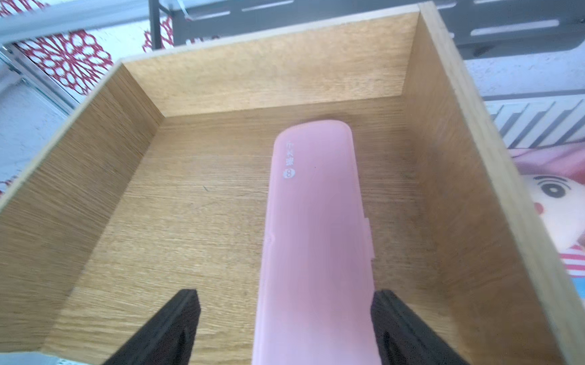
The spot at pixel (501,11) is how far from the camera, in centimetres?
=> 23.9 cm
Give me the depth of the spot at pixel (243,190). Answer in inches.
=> 8.5 in
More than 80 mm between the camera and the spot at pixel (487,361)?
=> yes
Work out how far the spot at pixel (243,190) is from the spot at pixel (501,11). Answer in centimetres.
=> 31.7 cm
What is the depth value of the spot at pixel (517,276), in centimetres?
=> 8.9 cm
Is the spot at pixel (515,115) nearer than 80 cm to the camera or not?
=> yes
